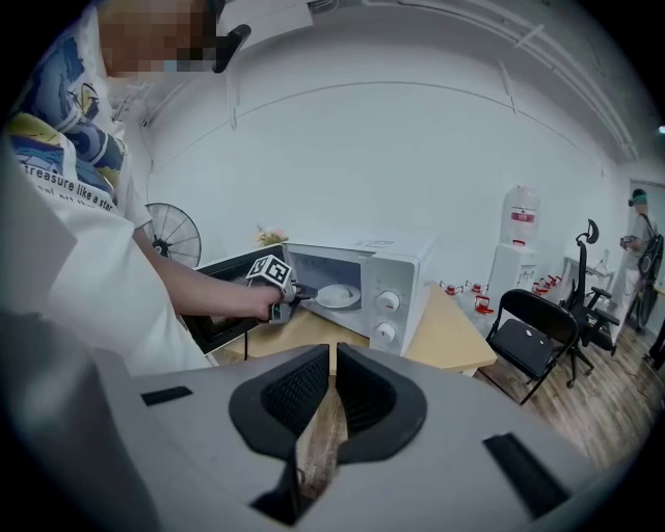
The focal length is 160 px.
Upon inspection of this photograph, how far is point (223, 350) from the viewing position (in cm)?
39.7

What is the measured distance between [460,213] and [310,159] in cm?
117.3

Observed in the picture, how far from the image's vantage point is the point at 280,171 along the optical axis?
42.39 inches

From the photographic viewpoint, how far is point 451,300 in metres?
0.515

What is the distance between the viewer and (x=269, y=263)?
1.184 ft

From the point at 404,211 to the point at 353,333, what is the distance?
0.927 m

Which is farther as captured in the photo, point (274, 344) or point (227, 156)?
point (227, 156)

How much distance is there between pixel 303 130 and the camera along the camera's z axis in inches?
37.56

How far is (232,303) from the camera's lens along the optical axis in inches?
11.47

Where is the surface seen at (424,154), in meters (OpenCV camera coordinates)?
(0.641, -0.774, 0.874)

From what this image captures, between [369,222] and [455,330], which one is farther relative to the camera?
[369,222]

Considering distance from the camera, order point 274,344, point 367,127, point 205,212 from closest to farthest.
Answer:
point 274,344 < point 367,127 < point 205,212

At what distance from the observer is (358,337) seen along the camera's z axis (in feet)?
1.353

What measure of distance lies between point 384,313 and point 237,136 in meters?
1.731

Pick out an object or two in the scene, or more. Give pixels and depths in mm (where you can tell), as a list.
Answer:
- black folding chair [535, 334]
- fan [178, 240]
- water dispenser [520, 223]
- plate [338, 296]: 519 mm
- white microwave [400, 273]: 250 mm
- person [636, 240]

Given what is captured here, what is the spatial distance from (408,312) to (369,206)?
93.5cm

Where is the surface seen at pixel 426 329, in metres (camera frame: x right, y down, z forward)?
(0.276, 0.192, 0.404)

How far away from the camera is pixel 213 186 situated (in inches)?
47.72
